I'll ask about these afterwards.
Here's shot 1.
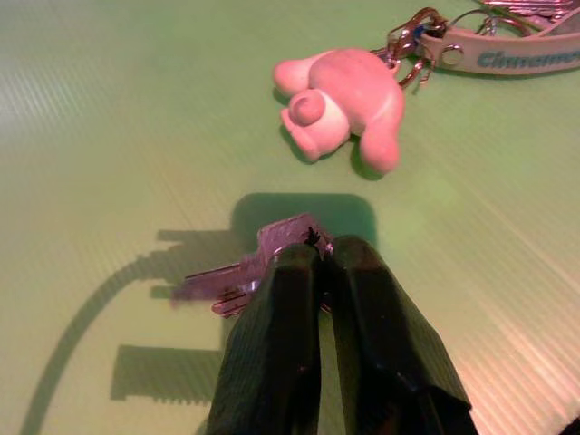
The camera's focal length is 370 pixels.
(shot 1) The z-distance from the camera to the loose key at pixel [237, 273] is 11.5 cm.
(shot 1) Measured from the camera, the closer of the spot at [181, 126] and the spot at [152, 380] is the spot at [152, 380].
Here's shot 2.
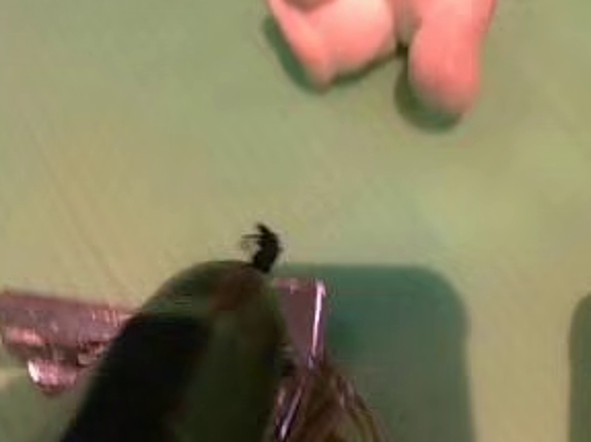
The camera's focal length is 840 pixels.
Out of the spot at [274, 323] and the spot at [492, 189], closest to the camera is the spot at [274, 323].
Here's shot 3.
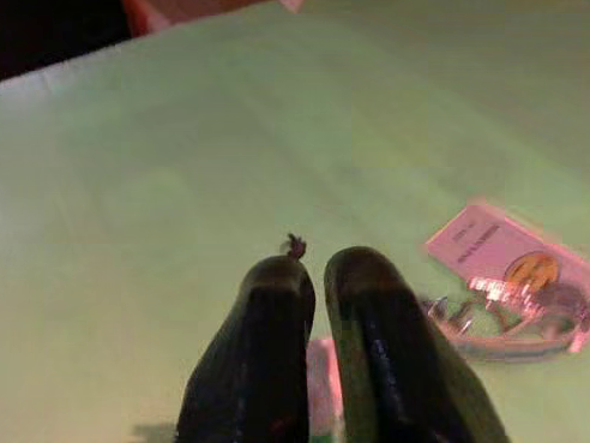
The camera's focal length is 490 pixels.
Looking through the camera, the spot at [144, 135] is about 32.4 cm away.
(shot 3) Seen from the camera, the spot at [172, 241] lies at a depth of 25.8 cm.
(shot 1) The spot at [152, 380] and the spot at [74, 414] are 2.4 cm apart.
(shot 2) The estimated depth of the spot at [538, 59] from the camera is 14.9 cm.
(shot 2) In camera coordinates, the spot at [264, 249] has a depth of 13.2 cm.
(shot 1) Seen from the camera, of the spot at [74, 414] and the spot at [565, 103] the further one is the spot at [565, 103].
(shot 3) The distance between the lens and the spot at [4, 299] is 23.7 cm.
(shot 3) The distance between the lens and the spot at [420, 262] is 24.3 cm.
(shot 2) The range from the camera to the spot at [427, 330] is 12.5 cm.
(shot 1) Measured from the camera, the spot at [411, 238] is 11.4 cm away.
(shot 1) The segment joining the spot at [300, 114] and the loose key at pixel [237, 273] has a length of 5.3 cm.
